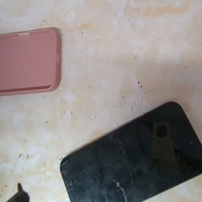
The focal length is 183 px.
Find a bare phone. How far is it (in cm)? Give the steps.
Pixel: (133, 162)
Opposite edges: (68, 195), (195, 132)
Size in pixels = sqrt((195 - 68)^2 + (195 - 132)^2) = 142 px
True size: about 14.7 cm
Distance from the camera = focal length * true size / size in pixels = 183 * 14.7 / 142 = 18.9 cm
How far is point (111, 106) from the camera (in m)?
0.21
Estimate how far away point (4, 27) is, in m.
0.25
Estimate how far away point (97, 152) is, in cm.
19.7
